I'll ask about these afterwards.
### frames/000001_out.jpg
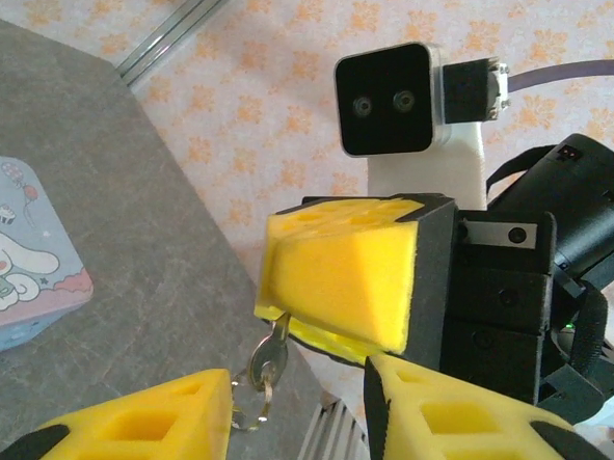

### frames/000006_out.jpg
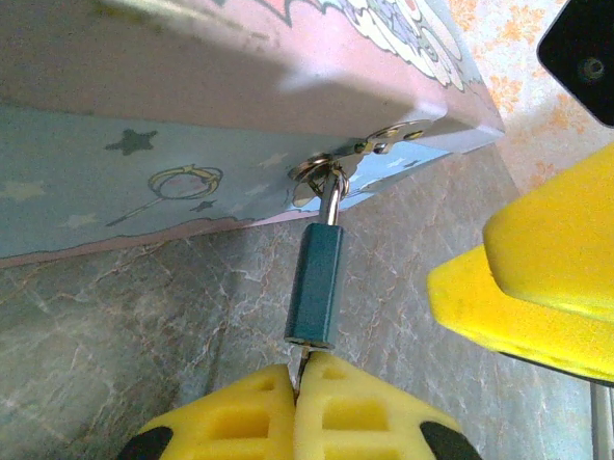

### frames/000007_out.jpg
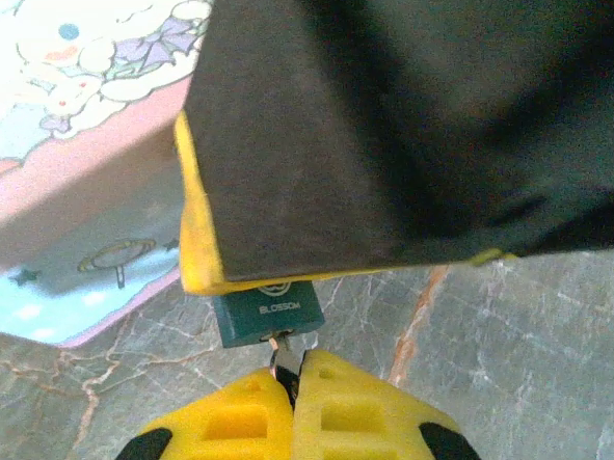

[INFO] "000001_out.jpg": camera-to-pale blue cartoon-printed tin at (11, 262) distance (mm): 260
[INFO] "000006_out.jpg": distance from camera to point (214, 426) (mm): 70
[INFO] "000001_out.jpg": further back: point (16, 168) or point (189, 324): point (189, 324)
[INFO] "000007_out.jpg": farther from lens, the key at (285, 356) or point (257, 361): point (257, 361)
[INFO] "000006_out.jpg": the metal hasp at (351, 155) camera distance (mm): 93
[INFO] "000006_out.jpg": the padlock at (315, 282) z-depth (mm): 83
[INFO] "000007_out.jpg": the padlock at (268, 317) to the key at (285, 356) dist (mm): 9
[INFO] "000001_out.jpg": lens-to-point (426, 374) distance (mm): 82
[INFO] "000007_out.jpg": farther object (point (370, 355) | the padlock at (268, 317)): point (370, 355)
